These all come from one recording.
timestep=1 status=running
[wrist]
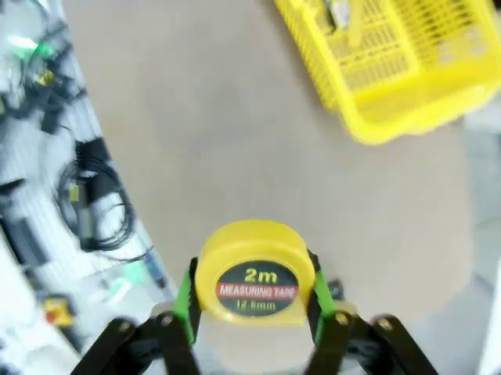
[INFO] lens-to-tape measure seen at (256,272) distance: 5 inches
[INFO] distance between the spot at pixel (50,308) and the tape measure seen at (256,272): 32 inches
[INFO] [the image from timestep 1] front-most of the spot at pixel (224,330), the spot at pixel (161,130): the spot at pixel (161,130)
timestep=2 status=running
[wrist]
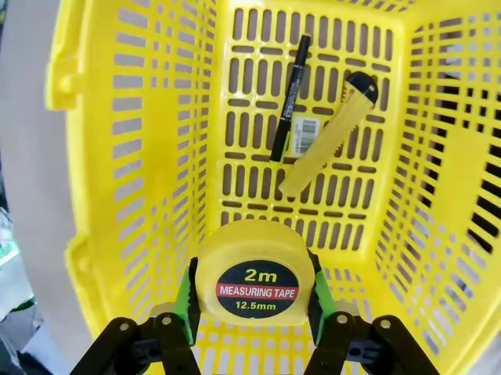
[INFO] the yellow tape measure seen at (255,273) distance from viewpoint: 5 inches
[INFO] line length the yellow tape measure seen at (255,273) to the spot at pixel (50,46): 15 inches
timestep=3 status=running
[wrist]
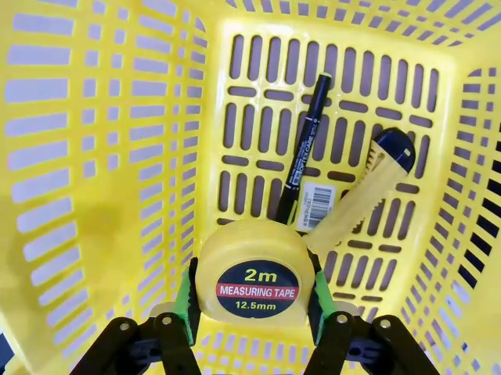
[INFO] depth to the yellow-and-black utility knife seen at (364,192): 8 inches
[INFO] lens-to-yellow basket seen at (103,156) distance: 5 inches
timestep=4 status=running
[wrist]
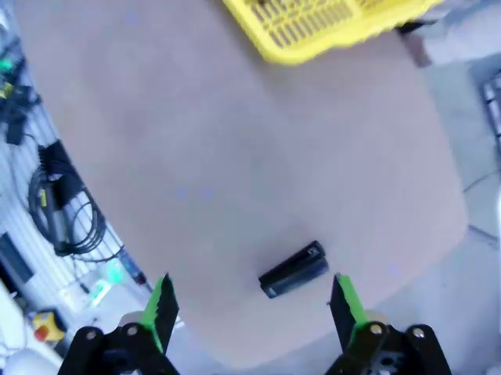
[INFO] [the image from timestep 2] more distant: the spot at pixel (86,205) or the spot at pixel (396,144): the spot at pixel (396,144)
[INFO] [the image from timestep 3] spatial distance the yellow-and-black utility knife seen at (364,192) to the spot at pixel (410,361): 6 inches
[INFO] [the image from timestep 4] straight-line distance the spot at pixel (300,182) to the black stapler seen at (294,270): 5 inches
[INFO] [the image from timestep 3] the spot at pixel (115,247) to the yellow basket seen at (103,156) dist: 2 inches
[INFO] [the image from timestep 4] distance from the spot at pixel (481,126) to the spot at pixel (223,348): 75 inches
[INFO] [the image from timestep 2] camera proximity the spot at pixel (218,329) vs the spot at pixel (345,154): the spot at pixel (218,329)
